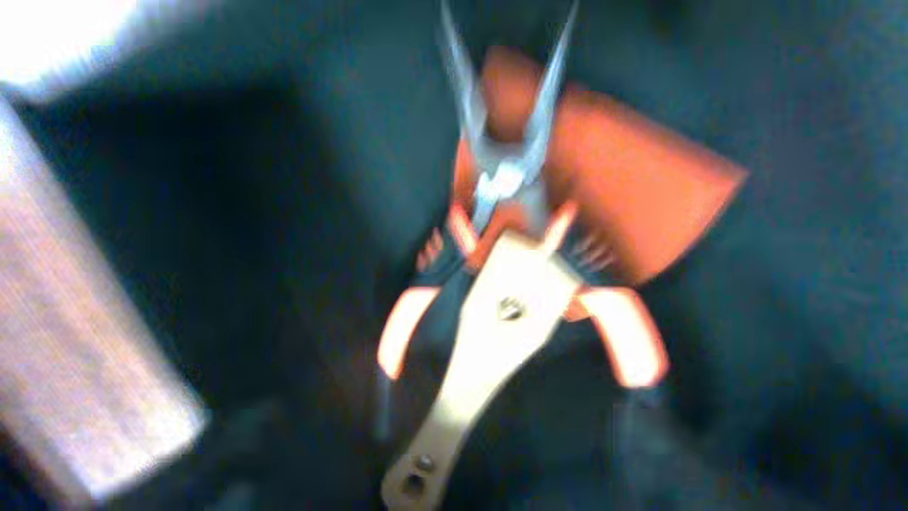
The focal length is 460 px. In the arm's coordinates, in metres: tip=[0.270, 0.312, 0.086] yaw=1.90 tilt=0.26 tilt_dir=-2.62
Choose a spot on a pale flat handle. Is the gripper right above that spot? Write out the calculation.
Pale flat handle: at (488, 341)
Spot straight below the gripper: (461, 309)
Offset right in the picture ≈ 0.010 m
Offset up in the picture ≈ -0.012 m
Picture right, in the arm's axes = (cos(yaw), sin(yaw)) = (cos(1.90), sin(1.90)) = (-0.323, 0.946)
Picture up, in the arm's axes = (-sin(yaw), cos(yaw)) = (-0.946, -0.323)
Move = offset right * picture right + offset up * picture up = 0.010 * (-0.323, 0.946) + (-0.012) * (-0.946, -0.323) = (0.008, 0.013) m
Target = tip + move = (0.270, 0.312) + (0.008, 0.013) = (0.278, 0.325) m
Length of the move = sqrt(0.008^2 + 0.013^2) = 0.015 m
Lined up (within 0.02 m)? 0.015 < 0.02, so yes
